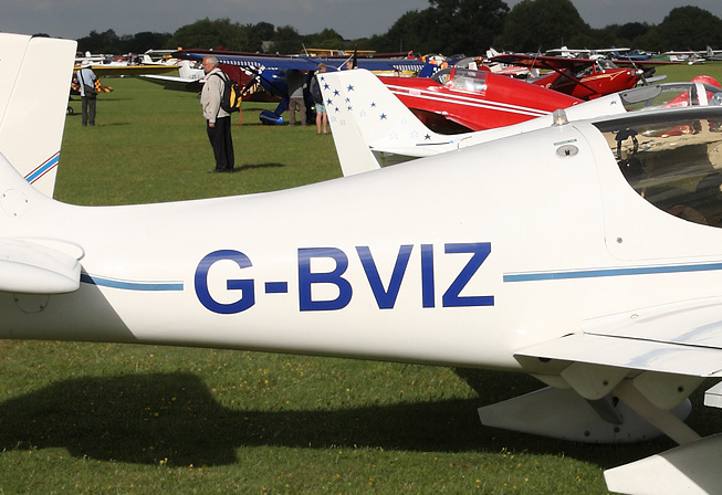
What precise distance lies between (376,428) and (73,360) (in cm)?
311

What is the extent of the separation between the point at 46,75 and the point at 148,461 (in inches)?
171

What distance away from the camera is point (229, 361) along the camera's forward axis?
9.07 meters

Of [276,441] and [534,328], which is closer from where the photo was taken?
[534,328]

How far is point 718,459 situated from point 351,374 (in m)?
3.60

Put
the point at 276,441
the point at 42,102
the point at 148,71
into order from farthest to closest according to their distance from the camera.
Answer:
1. the point at 148,71
2. the point at 42,102
3. the point at 276,441

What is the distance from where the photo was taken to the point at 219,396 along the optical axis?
811 centimetres

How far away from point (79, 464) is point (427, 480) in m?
2.00

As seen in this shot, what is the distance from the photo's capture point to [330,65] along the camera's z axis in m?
41.3

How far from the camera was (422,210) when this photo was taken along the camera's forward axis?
5.85 metres

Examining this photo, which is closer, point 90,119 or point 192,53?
point 90,119

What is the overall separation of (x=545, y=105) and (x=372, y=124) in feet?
26.2

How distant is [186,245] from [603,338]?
2.14 meters

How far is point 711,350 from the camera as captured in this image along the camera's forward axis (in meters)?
5.09

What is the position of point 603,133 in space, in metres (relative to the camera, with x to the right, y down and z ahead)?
(1.30, -0.61, 6.00)

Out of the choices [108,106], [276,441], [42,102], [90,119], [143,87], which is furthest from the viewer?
[143,87]

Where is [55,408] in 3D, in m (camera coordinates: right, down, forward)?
(-2.04, 1.09, 7.88)

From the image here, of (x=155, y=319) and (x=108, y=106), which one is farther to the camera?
(x=108, y=106)

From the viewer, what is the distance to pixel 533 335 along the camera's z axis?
5.77 metres

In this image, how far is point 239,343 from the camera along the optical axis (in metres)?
5.81

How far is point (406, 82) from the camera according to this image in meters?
26.0

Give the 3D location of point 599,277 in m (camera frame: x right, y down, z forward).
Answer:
(1.23, 0.16, 5.75)

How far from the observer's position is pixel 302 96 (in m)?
37.2
